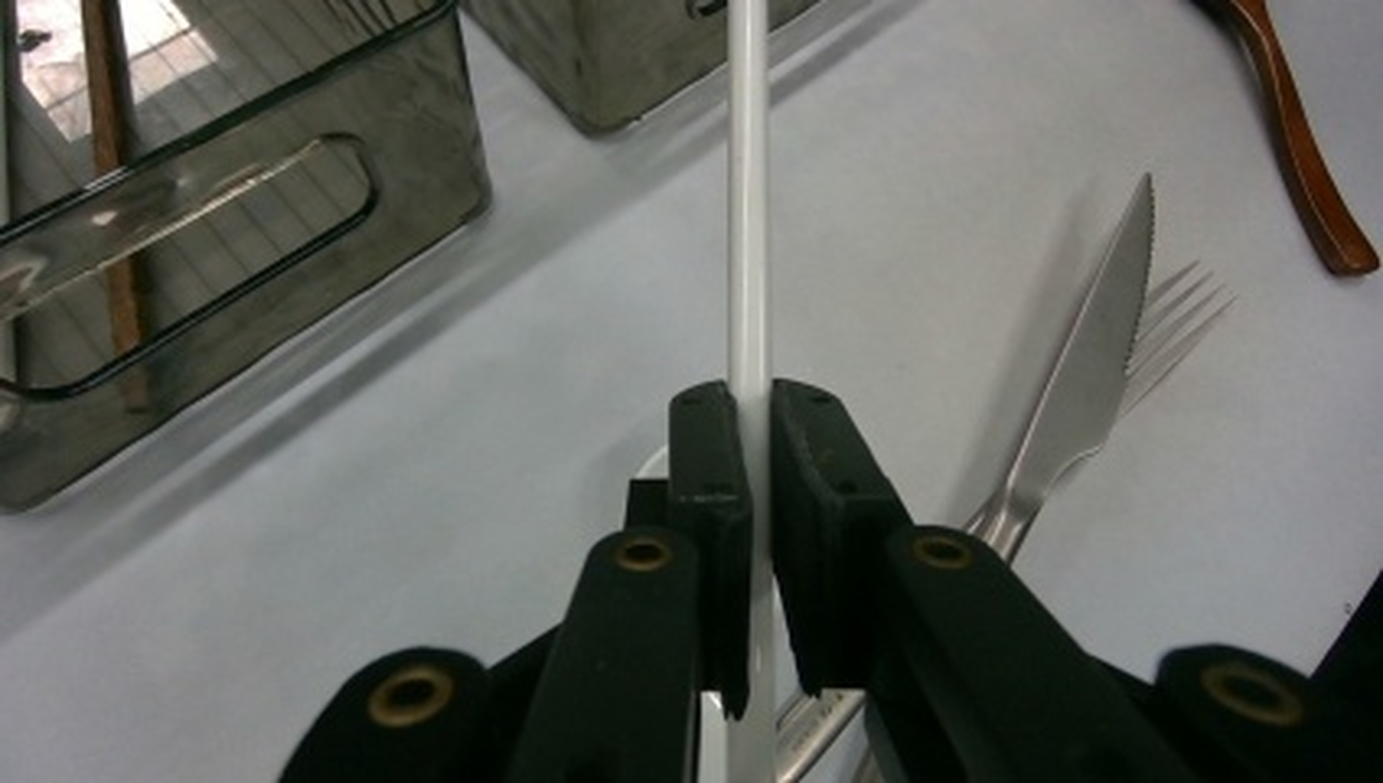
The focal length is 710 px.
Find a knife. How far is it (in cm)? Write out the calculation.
Position in the image: (1074, 419)
Edge pixels: (1059, 358), (1123, 390)
Size in pixels = sqrt((1123 - 1059)^2 + (390 - 358)^2) = 72 px
Actual size: about 2.1 cm
Distance = focal length * actual size / size in pixels = 710 * 2.1 / 72 = 20.7 cm
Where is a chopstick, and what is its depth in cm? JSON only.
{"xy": [128, 311], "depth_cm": 18.5}
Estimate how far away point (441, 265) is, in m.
0.209
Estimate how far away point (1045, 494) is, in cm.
19.5
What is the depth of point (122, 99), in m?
0.210
